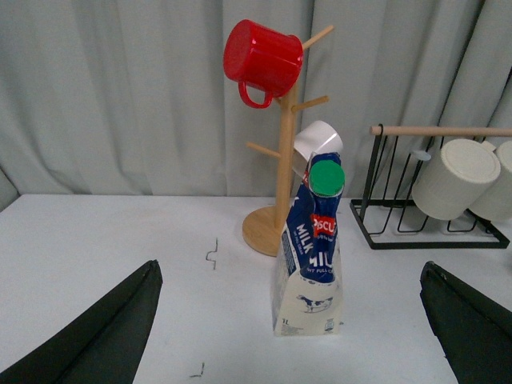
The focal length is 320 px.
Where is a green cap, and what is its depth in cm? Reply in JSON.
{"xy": [326, 174], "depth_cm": 25.5}
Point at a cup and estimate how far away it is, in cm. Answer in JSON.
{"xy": [262, 56], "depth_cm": 34.2}
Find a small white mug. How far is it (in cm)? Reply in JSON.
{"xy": [465, 168], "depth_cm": 41.1}
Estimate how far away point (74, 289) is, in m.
0.43
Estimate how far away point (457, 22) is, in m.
0.44
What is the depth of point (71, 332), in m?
0.07
